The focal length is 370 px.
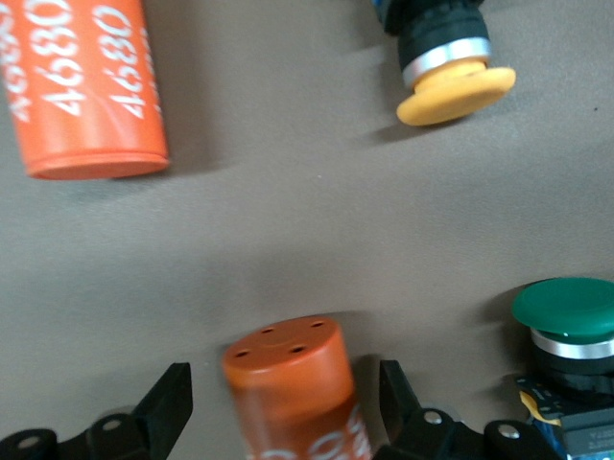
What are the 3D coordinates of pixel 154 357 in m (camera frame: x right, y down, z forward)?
(-0.069, 0.055, 0.165)

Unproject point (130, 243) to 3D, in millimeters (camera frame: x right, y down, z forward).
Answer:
(-77, 4, 160)

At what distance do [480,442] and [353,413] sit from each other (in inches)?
1.67

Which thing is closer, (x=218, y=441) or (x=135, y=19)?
(x=135, y=19)

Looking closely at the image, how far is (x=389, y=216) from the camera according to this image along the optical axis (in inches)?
5.91

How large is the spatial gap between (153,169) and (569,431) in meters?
0.18

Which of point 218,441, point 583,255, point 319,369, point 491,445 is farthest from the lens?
point 218,441

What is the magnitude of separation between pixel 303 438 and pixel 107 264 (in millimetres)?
109

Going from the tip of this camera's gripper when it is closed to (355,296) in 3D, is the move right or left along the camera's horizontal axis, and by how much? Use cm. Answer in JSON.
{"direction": "right", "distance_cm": 2.9}

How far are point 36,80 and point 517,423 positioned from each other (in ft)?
0.56

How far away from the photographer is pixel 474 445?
4.05 inches

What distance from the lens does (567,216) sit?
145 mm

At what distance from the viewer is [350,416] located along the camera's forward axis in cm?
12.9

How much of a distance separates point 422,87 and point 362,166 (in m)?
0.04

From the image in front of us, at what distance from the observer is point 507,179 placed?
0.476 feet

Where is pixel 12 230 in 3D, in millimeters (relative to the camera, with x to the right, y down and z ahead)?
(-132, -2, 164)

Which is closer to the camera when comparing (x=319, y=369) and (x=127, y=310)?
(x=319, y=369)

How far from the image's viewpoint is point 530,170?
144mm

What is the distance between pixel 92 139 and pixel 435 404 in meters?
0.16

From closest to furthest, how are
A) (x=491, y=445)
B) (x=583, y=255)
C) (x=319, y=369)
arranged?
1. (x=491, y=445)
2. (x=319, y=369)
3. (x=583, y=255)

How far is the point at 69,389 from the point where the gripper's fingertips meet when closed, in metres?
0.10

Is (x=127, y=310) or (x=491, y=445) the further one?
(x=127, y=310)

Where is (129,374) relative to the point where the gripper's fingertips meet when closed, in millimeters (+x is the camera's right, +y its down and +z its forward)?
(-71, 1, 2)

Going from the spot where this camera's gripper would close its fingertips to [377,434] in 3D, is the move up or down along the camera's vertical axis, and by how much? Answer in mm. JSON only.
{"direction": "down", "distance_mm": 25}

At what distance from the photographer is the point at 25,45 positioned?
11.0 centimetres

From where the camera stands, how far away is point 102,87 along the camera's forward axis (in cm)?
11.5

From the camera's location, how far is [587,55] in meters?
0.14
